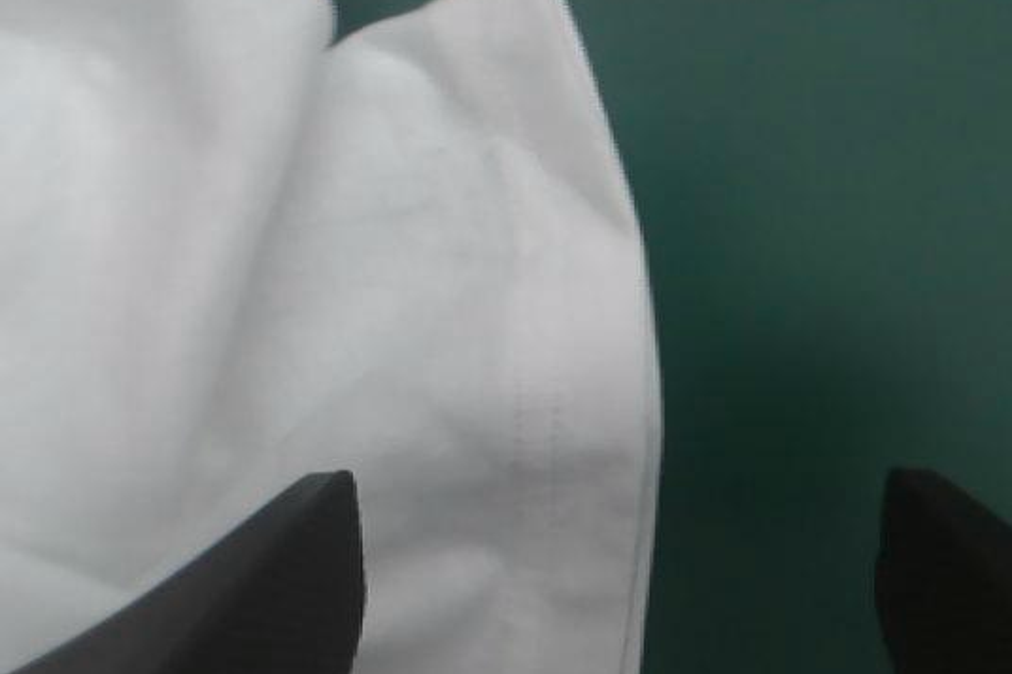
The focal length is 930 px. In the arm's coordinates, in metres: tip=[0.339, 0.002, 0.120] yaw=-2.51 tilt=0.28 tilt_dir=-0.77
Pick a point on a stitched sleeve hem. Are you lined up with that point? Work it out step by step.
Stitched sleeve hem: at (569, 431)
Going straight down, the gripper lands at: (620, 453)
Gap right in the picture ~ -0.010 m
Gap up in the picture ~ 0.003 m
Picture right, in the arm's axes = (cos(yaw), sin(yaw)) = (cos(-2.51), sin(-2.51)) = (-0.807, -0.590)
Picture up, in the arm's axes = (-sin(yaw), cos(yaw)) = (0.590, -0.807)
Move = gap right * picture right + gap up * picture up = -0.010 * (-0.807, -0.590) + 0.003 * (0.590, -0.807) = (0.010, 0.003) m
Target = tip + move = (0.339, 0.002) + (0.010, 0.003) = (0.349, 0.005) m
Distance to move = sqrt(0.010**2 + 0.003**2) = 0.010 m
Lined up (within 0.02 m)? 0.010 < 0.02, so yes
